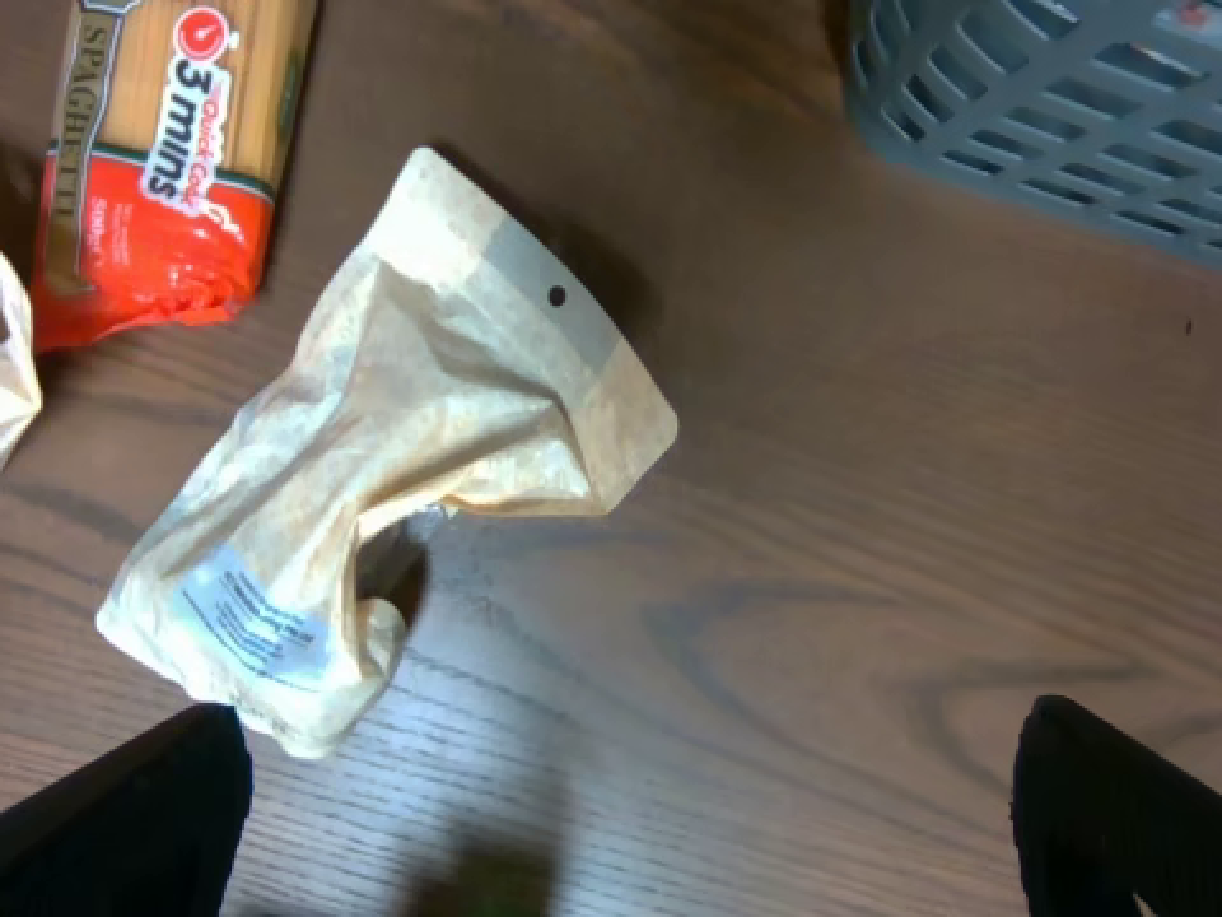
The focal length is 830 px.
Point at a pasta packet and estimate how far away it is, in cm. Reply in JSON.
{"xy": [176, 113], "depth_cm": 29.1}
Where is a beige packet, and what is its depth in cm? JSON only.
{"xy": [464, 398], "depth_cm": 29.1}
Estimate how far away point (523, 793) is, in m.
0.34
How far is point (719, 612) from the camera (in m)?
0.34
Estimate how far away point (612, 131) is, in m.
0.33
